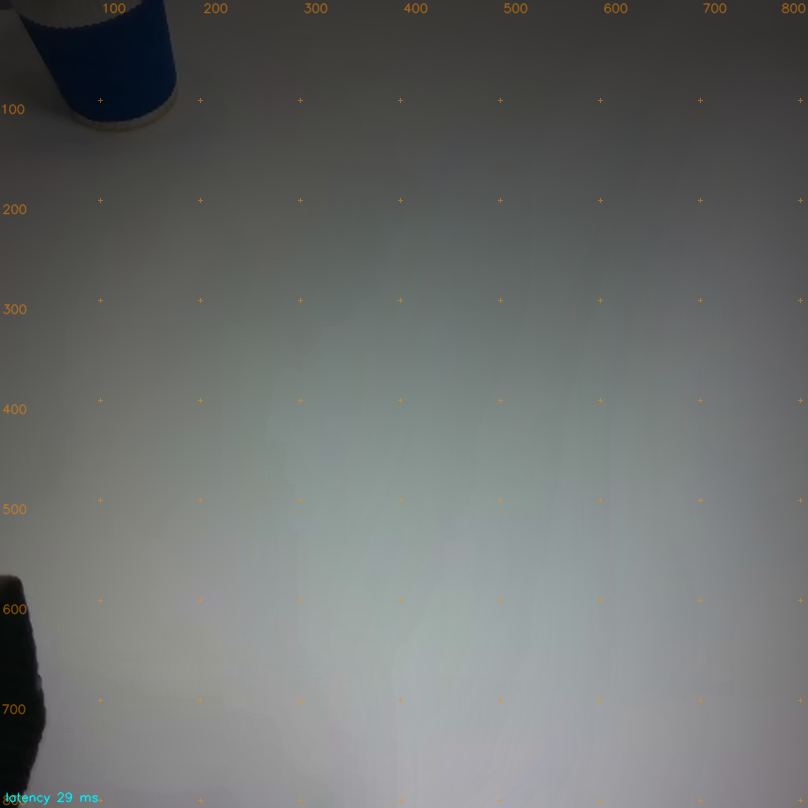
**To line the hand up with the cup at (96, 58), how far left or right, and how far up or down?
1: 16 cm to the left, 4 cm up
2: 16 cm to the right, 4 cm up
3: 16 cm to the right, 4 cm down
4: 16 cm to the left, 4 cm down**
1

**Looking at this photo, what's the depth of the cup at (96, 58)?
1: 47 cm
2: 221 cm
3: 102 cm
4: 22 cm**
1

